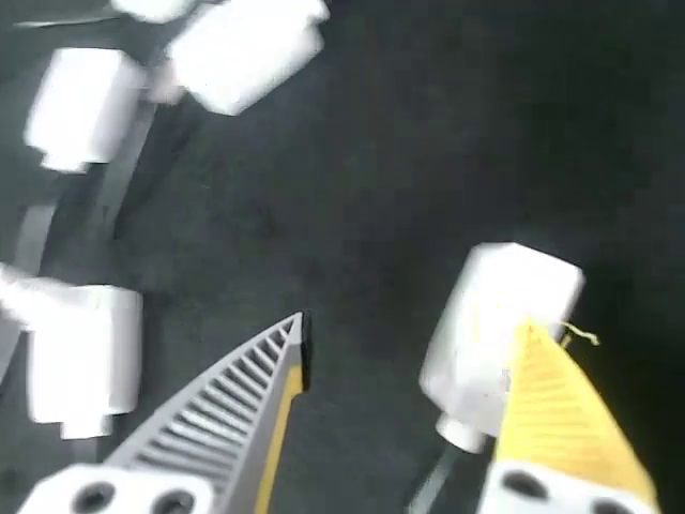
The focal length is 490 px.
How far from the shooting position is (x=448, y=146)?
168 mm

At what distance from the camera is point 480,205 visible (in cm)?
16.2

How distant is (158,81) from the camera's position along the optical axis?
0.213 m

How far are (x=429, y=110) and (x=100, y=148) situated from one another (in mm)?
142

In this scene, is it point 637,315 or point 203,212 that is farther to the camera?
point 203,212

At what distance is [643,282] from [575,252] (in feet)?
0.066

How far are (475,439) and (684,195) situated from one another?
96 millimetres

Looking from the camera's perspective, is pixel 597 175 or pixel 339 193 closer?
pixel 597 175

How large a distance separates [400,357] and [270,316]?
5.1 cm

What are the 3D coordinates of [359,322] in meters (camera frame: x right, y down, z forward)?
(0.010, 0.025, 0.171)

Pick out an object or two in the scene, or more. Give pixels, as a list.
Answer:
- white block (504, 320)

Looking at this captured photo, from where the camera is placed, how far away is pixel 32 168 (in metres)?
0.234

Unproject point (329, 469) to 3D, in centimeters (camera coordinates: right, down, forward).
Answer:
(-0.1, 7.5, 16.9)

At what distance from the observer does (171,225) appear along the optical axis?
0.203 meters

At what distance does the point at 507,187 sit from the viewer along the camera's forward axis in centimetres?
16.0

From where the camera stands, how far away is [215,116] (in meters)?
0.202

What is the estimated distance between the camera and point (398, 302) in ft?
0.550

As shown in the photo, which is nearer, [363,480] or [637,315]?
[637,315]
